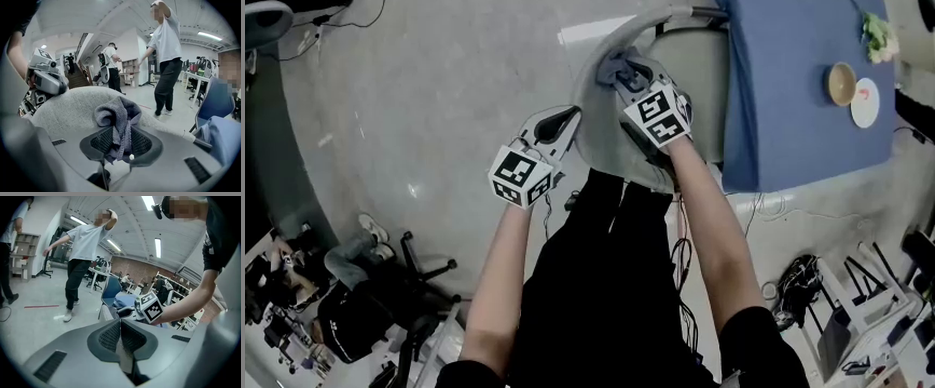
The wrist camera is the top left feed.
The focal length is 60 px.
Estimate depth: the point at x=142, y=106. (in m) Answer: roughly 1.310 m
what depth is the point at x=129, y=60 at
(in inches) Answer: roughly 94.9 in
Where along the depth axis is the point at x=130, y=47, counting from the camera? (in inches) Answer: roughly 84.0 in
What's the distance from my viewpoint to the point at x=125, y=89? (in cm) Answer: roughly 270.9 cm
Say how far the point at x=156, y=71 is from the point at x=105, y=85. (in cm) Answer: roughly 404.7 cm
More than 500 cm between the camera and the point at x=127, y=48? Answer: no
